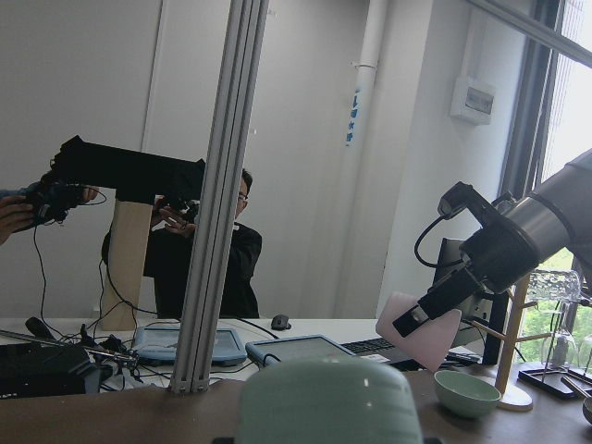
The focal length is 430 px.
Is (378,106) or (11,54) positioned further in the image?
(378,106)

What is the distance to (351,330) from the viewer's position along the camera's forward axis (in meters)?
1.64

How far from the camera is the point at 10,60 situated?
2142mm

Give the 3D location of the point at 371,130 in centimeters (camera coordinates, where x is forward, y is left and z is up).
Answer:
(277.0, -48.2, 60.3)

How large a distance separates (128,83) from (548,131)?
2.75m

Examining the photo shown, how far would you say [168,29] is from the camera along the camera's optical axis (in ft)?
8.04

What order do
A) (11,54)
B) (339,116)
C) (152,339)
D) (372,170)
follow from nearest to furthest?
(152,339) → (11,54) → (372,170) → (339,116)

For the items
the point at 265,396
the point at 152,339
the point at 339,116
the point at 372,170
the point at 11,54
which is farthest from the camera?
the point at 339,116

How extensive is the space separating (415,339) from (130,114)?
2.33m

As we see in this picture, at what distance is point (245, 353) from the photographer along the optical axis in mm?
1198

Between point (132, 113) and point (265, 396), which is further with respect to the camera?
point (132, 113)

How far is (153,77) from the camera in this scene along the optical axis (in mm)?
2442

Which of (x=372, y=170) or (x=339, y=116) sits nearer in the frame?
(x=372, y=170)

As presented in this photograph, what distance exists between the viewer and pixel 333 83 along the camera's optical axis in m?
2.96

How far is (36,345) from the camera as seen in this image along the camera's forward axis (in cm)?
84.3

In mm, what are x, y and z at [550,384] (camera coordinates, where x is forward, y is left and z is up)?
(1120, -665, -418)

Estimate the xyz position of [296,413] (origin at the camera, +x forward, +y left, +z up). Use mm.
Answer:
(127, 0, -56)

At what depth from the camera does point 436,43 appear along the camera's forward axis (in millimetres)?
2551

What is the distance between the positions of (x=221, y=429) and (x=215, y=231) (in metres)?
0.33

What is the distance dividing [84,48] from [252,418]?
2.62 meters

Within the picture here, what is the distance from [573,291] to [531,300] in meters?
0.10

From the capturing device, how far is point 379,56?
277.3 centimetres

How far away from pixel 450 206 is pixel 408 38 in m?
2.39
